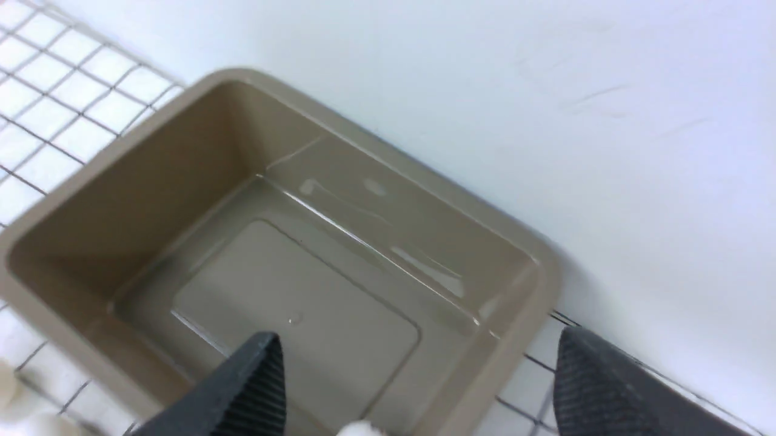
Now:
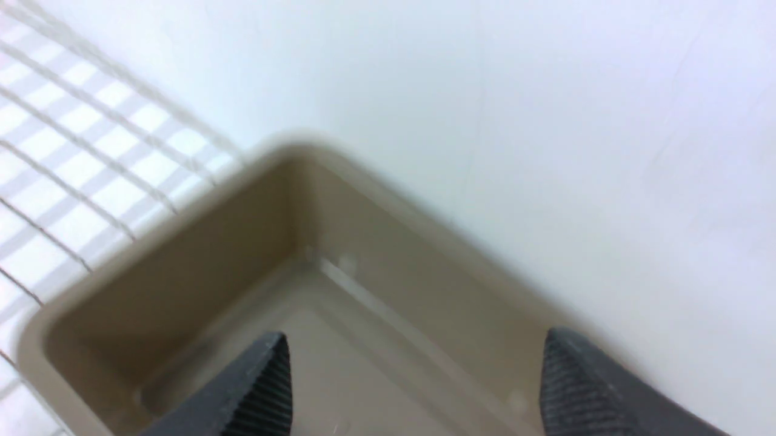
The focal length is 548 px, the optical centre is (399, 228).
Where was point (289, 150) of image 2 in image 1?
[222, 74]
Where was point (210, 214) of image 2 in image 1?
[150, 138]
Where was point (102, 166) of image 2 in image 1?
[61, 106]
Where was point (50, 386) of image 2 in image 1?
[16, 294]
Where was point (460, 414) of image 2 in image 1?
[402, 304]
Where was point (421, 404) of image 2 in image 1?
[366, 297]
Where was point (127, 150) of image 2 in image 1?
[83, 89]
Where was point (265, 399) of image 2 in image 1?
on the gripper
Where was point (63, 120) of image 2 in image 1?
[23, 67]
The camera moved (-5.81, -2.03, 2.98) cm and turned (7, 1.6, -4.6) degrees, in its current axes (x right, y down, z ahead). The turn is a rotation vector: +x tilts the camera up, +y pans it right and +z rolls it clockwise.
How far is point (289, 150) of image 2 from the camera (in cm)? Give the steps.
In image 1: (222, 74)
Lens distortion: small
Corrected for the turn = (222, 74) rotated by (-7, -1.6, 4.6) degrees = (220, 129)
Parallax in x = 220 - 289 = -69 px
Pixels from centre = 220 - 399 = -179 px
Depth = (focal length * move right - pixels from centre * move ahead) / parallax = (548 * (-5.81) - (-179) * 2.98) / (-69) = (-3183.88 - (-533.42)) / (-69) = -2650.46 / (-69) = 38.4 cm
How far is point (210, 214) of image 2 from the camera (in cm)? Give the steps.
In image 1: (150, 138)
Lens distortion: small
Corrected for the turn = (150, 138) rotated by (-7, -1.6, 4.6) degrees = (141, 185)
Parallax in x = 141 - 210 = -69 px
Pixels from centre = 141 - 399 = -258 px
Depth = (focal length * move right - pixels from centre * move ahead) / parallax = (548 * (-5.81) - (-258) * 2.98) / (-69) = (-3183.88 - (-768.84)) / (-69) = -2415.04 / (-69) = 35.0 cm
